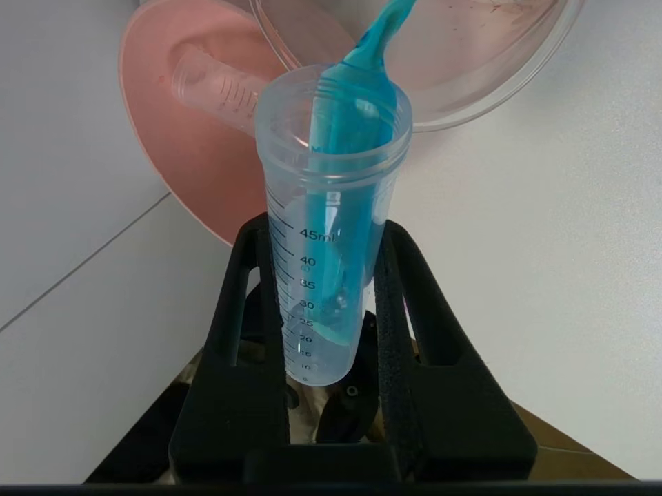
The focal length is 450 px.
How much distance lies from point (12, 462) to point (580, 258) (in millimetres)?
527

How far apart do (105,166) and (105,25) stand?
107 mm

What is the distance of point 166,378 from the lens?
26.84 inches

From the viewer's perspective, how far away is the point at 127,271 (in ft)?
1.428

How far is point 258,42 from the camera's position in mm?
240

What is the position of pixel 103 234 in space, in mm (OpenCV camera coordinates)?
(-201, -12, 374)

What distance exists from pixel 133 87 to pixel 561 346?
0.304 meters

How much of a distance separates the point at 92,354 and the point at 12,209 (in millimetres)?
229

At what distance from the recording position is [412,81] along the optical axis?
0.232 metres

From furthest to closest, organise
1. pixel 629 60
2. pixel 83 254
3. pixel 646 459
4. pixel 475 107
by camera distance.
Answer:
pixel 83 254 → pixel 646 459 → pixel 629 60 → pixel 475 107

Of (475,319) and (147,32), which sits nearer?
(147,32)

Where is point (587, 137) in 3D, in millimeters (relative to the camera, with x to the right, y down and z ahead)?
(113, -49, 207)

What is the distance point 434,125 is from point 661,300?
200mm

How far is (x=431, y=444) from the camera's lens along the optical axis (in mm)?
68

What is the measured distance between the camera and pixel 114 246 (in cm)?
39.7

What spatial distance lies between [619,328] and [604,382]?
0.054 m

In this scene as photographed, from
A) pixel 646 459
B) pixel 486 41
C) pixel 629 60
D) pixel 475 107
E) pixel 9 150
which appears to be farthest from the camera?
pixel 646 459

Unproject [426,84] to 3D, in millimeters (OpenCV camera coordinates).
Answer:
(48, -83, 230)

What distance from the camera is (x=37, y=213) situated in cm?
29.7

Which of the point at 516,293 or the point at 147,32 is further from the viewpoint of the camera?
the point at 516,293

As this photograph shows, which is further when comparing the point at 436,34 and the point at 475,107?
the point at 436,34

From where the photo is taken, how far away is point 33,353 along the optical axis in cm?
36.8

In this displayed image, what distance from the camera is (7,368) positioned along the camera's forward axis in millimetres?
347
